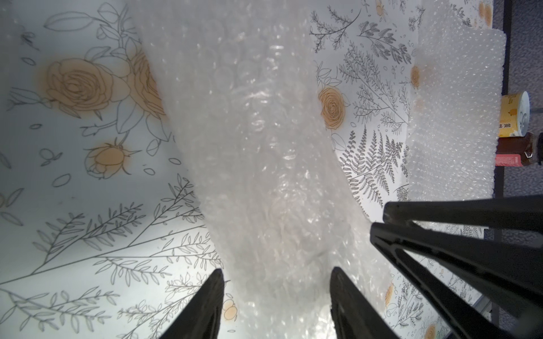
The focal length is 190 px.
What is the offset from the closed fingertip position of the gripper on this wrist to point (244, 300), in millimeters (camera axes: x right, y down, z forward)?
(-24, 48, 57)

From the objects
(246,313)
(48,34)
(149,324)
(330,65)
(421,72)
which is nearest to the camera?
(48,34)

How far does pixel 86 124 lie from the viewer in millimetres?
106

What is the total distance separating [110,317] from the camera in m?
0.12

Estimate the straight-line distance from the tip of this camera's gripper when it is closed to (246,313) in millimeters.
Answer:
88

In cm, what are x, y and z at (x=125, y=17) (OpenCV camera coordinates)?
(-8.8, -8.4, 11.2)

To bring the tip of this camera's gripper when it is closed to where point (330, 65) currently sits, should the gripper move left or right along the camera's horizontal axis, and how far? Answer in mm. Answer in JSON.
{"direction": "right", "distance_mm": 57}

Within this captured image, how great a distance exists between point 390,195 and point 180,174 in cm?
25.3

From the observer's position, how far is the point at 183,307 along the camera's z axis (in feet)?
0.44

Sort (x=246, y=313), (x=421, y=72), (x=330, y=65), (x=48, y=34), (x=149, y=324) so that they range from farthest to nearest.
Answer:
(x=421, y=72) > (x=330, y=65) > (x=246, y=313) > (x=149, y=324) > (x=48, y=34)

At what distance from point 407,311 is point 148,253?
365mm

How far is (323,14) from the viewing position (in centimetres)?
18.6

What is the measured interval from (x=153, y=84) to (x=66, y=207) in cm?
8.1

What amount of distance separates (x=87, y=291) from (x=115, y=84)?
113 mm

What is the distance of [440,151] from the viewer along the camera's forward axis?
0.991 ft

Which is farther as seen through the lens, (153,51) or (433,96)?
(433,96)

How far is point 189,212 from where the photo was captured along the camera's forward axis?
134 millimetres

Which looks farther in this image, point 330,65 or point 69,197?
point 330,65

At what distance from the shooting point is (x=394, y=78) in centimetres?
24.9

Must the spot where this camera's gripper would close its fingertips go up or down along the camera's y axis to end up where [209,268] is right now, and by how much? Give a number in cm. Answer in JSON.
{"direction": "down", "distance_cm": 1.9}

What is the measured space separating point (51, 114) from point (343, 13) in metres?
0.25

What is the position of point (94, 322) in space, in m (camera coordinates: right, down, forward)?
(-0.105, 0.084, 0.111)

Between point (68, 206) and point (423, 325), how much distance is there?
47.7cm

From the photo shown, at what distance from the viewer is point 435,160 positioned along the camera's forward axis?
0.976ft

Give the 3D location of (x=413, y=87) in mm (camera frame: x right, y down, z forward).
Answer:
(197, -108, 270)

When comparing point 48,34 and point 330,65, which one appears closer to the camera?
point 48,34

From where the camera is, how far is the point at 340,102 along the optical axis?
0.663ft
